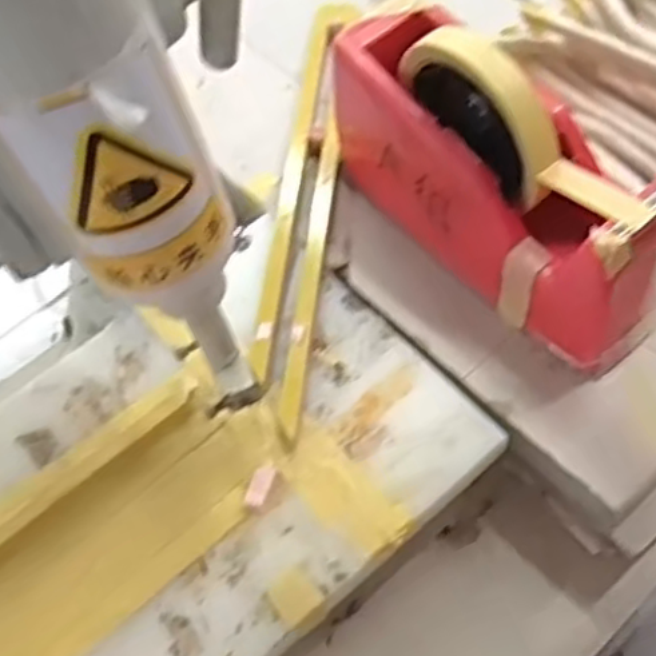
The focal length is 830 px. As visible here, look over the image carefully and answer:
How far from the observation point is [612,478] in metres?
0.38

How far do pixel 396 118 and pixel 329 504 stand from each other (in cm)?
19.3

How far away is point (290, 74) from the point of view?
556 mm

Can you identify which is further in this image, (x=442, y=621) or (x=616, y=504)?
(x=442, y=621)

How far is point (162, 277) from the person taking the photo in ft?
0.97

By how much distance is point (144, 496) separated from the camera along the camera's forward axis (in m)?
0.41

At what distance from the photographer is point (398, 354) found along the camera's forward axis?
1.439 feet

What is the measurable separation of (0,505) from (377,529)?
18.5 centimetres

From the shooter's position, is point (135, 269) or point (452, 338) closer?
point (135, 269)

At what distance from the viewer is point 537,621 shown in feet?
1.38

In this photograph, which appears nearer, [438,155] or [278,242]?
[438,155]

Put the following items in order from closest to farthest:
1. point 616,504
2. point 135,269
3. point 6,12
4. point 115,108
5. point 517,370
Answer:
1. point 6,12
2. point 115,108
3. point 135,269
4. point 616,504
5. point 517,370

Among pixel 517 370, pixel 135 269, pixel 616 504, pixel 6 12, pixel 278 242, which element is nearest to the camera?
pixel 6 12

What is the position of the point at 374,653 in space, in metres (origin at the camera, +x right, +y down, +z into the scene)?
(0.026, 0.171, 0.427)

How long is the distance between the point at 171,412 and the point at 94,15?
25.0 cm

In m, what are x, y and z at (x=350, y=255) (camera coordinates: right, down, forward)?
(0.015, -0.040, 0.477)

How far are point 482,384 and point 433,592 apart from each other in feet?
0.39

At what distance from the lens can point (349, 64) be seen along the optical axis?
432 millimetres

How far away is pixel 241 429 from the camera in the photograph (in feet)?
1.40

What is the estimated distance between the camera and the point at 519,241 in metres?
0.40

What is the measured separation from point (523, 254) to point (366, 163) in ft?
0.38

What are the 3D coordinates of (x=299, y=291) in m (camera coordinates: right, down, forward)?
(-0.013, -0.019, 0.462)

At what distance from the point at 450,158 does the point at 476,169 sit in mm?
14
